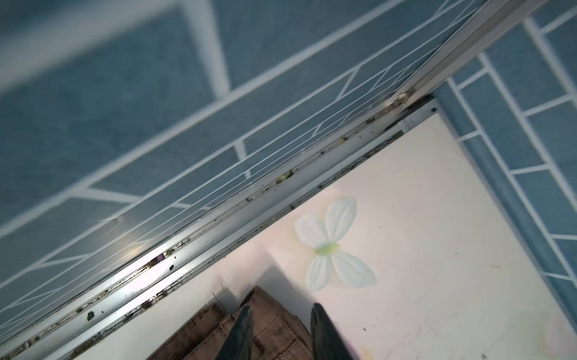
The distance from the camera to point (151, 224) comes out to 16.9 centimetres.
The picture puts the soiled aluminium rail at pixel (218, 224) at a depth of 27.7 centimetres.
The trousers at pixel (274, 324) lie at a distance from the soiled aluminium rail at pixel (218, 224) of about 13.5 centimetres.
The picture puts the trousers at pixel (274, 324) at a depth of 21.9 centimetres.
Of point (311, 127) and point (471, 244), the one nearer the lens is point (311, 127).
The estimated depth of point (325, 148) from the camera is 30.5 centimetres.
